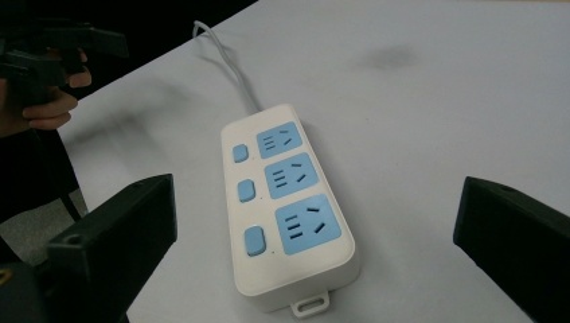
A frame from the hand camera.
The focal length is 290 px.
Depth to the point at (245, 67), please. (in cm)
42.0
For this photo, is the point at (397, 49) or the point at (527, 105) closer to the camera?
point at (527, 105)
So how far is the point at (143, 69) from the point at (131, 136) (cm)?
23.7
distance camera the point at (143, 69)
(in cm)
55.1
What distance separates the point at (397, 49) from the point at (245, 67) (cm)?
20.4
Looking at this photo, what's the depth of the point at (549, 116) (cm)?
21.1
